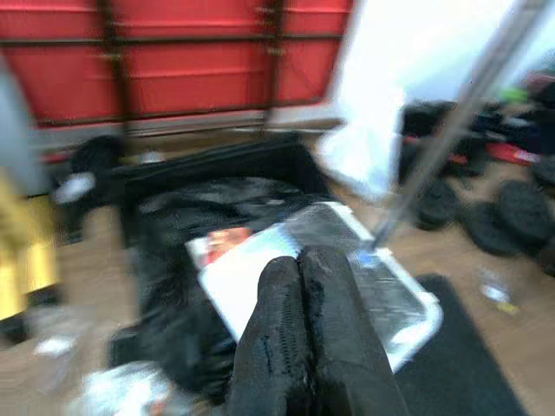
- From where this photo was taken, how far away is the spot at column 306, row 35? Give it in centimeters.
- 96.2 centimeters or so.
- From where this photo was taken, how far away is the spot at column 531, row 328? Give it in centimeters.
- 101.6 centimeters or so.
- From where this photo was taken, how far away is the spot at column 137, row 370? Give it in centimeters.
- 73.9 centimeters or so.
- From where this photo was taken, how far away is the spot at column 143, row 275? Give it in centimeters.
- 63.5 centimeters or so.
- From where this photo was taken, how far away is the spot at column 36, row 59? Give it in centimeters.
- 77.3 centimeters or so.
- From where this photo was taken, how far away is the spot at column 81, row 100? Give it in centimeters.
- 87.0 centimeters or so.
